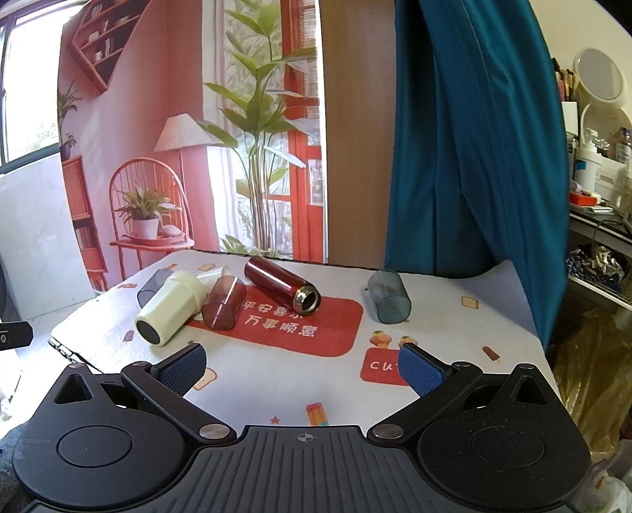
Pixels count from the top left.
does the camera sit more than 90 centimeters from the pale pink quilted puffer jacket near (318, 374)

I can't find the pale pink quilted puffer jacket in this picture.

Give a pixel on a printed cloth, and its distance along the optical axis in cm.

(277, 375), 42 centimeters

